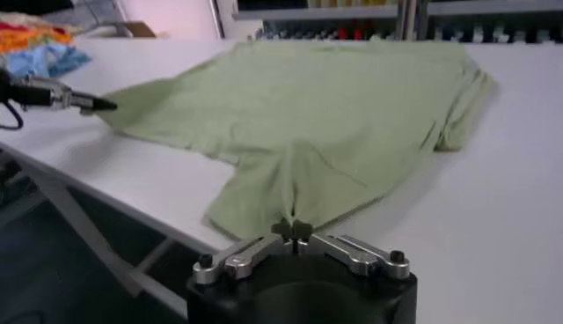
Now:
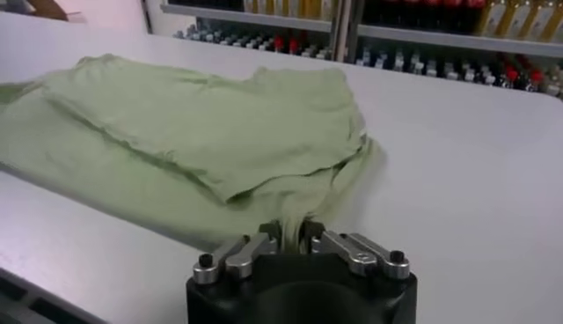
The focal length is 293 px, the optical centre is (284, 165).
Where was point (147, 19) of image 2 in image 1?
[221, 29]
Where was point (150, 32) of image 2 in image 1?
[224, 39]
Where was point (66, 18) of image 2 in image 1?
[155, 37]
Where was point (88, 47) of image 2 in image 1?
[178, 56]
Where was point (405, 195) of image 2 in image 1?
[476, 161]
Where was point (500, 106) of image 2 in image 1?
out of view
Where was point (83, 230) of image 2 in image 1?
[189, 193]
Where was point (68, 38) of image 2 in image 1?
[162, 51]
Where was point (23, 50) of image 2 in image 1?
[132, 65]
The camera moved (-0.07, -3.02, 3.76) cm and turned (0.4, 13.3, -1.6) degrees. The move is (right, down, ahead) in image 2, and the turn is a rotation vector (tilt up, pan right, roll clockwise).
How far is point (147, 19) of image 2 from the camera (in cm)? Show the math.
Match in image 1: (221, 29)
Lens distortion: small
With the camera's turn undone = (221, 29) rotated by (-0.4, -13.3, 1.6) degrees = (149, 18)
Disparity in x = 149 - 147 = 2 px, too small to triangulate
Estimated depth ~ 143.7 cm
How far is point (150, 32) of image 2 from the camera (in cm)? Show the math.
Match in image 1: (224, 39)
Lens distortion: small
With the camera's turn undone = (224, 39) rotated by (-0.4, -13.3, 1.6) degrees = (152, 29)
Disparity in y = 29 - 32 = -3 px, too small to triangulate
Estimated depth ~ 147.6 cm
